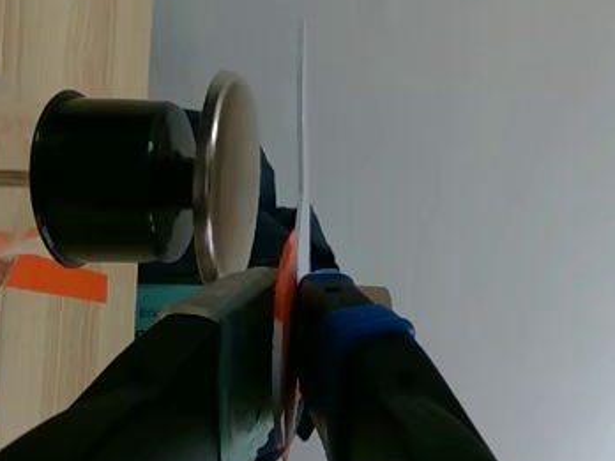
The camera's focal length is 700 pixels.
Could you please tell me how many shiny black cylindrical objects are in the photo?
Just one
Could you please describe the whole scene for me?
A gripper with dark jaws and some blue on one of them is holding a thin white and orange object. Next to it is a shiny black cylinder with a pale, metallic-rimmed disc at one end, near a light wooden surface with a strip of orange on it. A plain grey surface fills much of the rest of the view.
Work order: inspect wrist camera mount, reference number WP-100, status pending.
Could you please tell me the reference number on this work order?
The reference number on the work order is WP-100.
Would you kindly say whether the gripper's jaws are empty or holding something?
The jaws are holding a thin object, seen nearly edge-on.
What's the distance to pixel 177,329 from the camera position?
The depth of pixel 177,329 is 9.8cm.
Which of pixel 421,285 and the spot at 227,177 is the camera farther from?
Looking at pixel 421,285 and the spot at 227,177, the one further back is pixel 421,285.
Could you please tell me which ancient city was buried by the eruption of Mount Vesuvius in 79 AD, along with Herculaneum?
Pompeii
